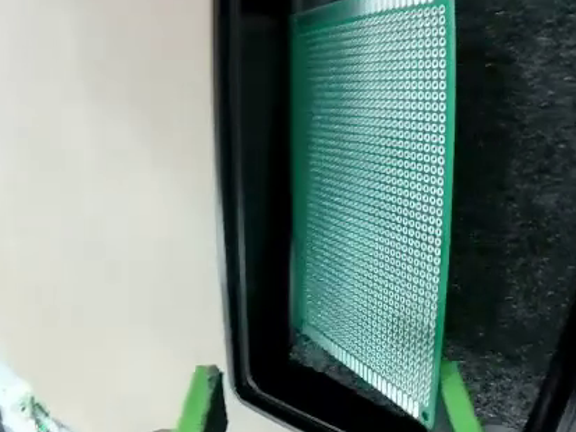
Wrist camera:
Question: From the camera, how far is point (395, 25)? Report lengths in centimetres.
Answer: 13.6

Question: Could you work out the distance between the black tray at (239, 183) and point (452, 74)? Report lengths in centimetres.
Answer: 8.1

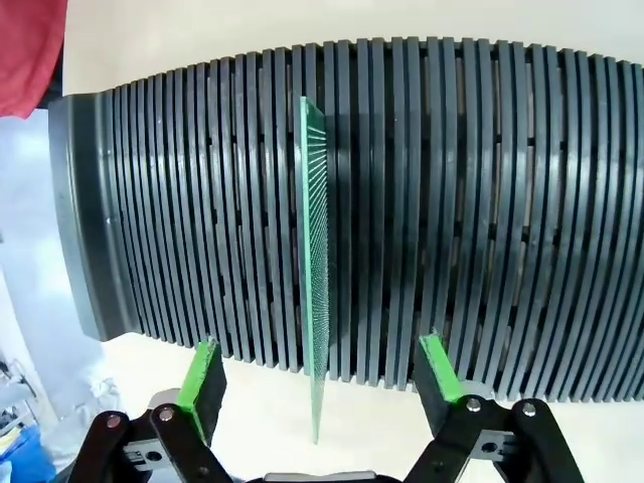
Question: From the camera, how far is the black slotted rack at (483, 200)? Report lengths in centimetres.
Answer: 14.5

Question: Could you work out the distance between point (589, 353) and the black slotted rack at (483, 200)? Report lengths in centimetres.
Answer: 10.0

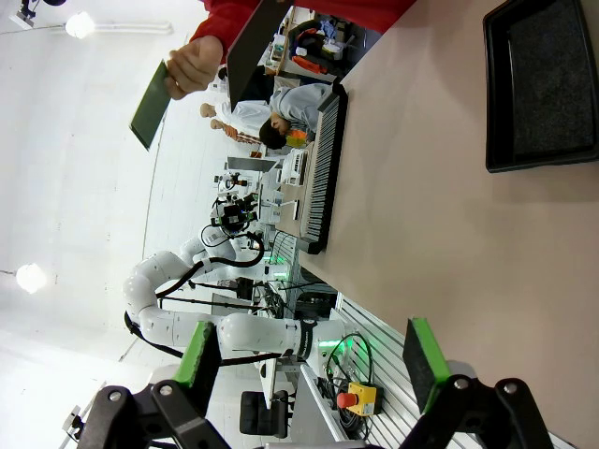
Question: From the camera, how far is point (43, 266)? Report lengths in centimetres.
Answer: 440.1

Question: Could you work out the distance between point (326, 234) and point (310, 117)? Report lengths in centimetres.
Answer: 176.6

